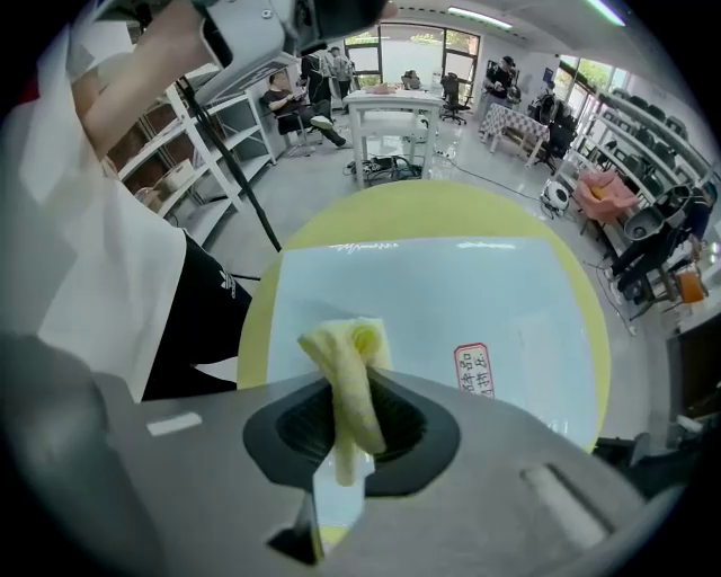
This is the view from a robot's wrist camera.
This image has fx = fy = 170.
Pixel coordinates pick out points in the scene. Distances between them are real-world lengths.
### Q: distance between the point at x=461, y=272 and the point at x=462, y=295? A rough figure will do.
about 2 cm

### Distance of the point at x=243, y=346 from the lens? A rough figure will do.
about 19 cm

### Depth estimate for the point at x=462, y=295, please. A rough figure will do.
about 13 cm

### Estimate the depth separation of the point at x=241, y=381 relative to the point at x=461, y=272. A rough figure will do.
about 3 cm

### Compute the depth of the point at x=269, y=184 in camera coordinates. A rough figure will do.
about 175 cm

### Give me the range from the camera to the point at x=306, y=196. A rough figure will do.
about 153 cm

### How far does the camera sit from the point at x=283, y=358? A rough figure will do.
about 12 cm

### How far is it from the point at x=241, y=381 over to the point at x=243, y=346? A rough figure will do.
about 4 cm

